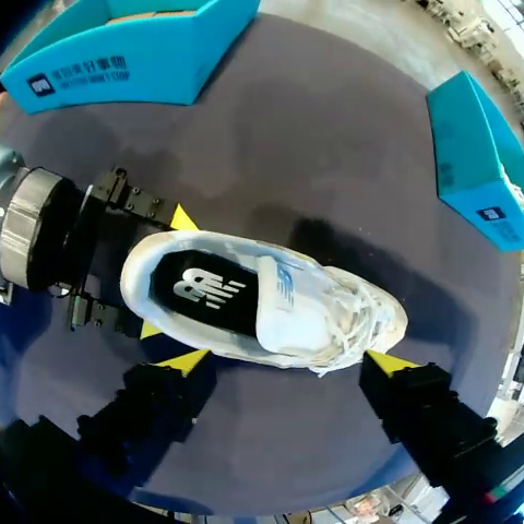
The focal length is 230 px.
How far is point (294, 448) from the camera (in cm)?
25.4
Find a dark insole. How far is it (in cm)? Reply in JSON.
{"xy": [198, 284], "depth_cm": 18.5}
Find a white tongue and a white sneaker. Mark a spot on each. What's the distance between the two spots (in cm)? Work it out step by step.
White tongue: at (292, 310), depth ~ 13.7 cm
White sneaker: at (243, 299), depth ~ 20.0 cm
Difference across the image ~ 4.2 cm
Depth difference = 20.0 - 13.7 = 6.3 cm
Total distance = sqrt(difference across the image**2 + depth difference**2) = sqrt(4.2**2 + 6.3**2) = 7.6 cm
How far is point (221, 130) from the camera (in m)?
0.228
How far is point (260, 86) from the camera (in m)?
0.241
